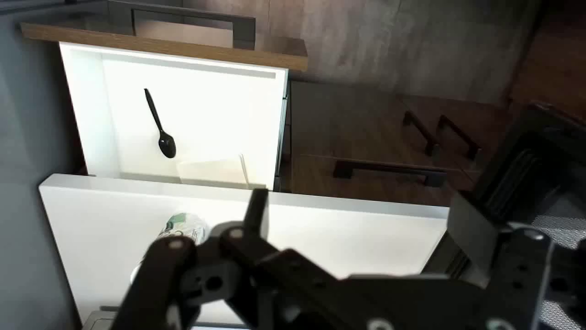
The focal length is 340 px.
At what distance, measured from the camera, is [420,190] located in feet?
2.710

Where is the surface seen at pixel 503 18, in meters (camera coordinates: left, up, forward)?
(-0.841, 0.600, 1.361)

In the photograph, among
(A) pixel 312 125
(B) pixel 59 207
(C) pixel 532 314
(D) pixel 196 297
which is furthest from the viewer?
(A) pixel 312 125

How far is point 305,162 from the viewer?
2.728 ft

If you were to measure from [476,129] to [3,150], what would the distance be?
4.558 feet

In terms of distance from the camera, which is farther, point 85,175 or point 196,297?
point 85,175

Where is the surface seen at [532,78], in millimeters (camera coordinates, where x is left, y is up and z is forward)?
(-979, 365, 1392)

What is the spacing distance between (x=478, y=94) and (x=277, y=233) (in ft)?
4.397

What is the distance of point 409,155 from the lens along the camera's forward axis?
1.021 metres

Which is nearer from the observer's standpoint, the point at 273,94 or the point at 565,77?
the point at 273,94

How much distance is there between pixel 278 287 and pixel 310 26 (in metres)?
1.411

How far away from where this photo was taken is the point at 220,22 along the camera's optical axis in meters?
0.605

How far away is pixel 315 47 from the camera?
140.4 cm

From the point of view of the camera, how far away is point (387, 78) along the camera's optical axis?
4.829 feet

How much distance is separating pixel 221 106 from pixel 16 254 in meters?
0.386

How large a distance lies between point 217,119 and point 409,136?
736mm

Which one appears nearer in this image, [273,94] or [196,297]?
[196,297]

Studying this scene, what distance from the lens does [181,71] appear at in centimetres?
58.3

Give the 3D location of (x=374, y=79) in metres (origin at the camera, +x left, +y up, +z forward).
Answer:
(-0.345, 0.381, 1.473)

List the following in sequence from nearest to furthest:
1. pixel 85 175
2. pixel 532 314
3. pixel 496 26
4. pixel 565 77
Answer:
pixel 532 314
pixel 85 175
pixel 565 77
pixel 496 26

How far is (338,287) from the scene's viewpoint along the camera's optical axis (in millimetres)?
82

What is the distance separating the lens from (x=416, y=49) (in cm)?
141.5

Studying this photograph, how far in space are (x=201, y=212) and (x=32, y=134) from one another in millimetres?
272
